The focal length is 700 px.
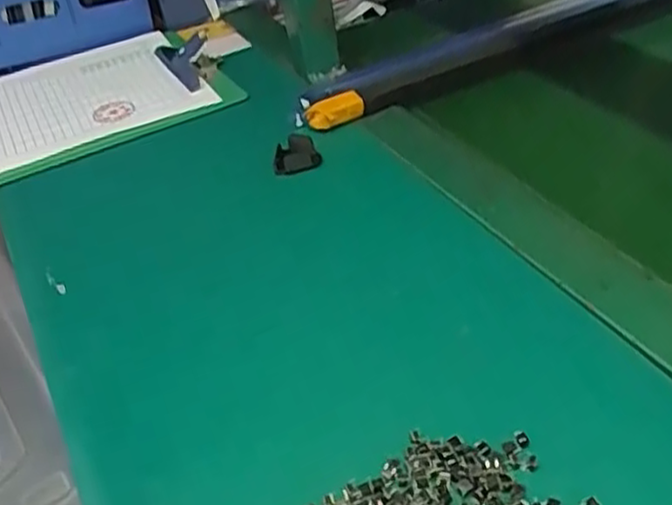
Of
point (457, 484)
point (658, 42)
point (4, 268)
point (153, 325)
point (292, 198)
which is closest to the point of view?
point (457, 484)

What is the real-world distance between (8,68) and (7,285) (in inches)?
14.43

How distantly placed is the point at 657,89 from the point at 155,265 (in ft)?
1.977

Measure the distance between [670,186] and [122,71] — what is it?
2.284ft

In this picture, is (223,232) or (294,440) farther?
(294,440)

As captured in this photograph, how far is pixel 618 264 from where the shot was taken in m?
0.448

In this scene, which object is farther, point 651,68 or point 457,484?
point 651,68

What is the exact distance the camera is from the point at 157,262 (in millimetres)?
652

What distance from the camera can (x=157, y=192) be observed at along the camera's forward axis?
62.7 centimetres

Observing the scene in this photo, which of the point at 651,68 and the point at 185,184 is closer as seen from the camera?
the point at 185,184

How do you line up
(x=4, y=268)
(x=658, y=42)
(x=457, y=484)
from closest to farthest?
(x=457, y=484), (x=658, y=42), (x=4, y=268)

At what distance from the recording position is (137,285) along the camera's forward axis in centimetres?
67.7

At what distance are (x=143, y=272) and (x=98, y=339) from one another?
9.2 centimetres

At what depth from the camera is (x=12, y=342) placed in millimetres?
1001

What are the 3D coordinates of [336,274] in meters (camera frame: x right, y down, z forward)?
(0.000, 0.021, 0.666)

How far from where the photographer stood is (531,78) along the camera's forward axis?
2.381 feet

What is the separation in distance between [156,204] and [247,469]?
0.376m

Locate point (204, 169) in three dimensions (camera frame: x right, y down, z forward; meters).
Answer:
(-0.118, -0.075, 0.625)

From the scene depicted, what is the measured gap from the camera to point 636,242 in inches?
36.64

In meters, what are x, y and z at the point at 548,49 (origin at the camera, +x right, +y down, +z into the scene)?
(0.218, -0.208, 0.713)

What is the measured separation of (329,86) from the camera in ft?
2.128

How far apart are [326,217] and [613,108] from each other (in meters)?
0.413

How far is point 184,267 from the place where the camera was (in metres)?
0.649
